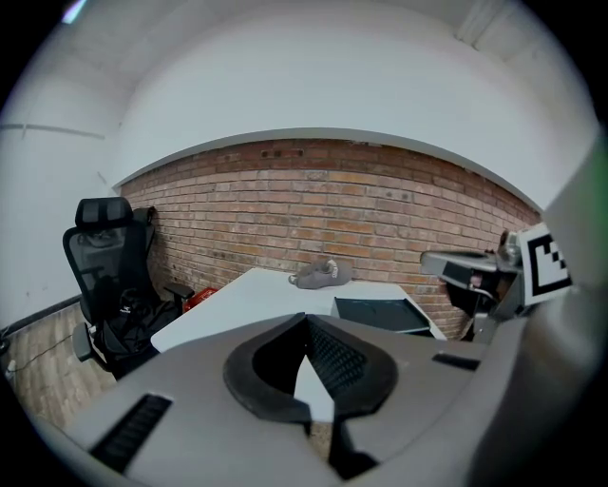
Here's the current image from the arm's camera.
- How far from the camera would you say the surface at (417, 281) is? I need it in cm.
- 65 cm
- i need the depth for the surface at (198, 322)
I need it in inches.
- 13 in
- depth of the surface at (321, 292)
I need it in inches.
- 23 in
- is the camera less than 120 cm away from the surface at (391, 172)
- Yes
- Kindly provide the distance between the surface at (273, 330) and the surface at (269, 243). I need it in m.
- 0.71 m
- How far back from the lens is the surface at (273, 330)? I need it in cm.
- 8 cm
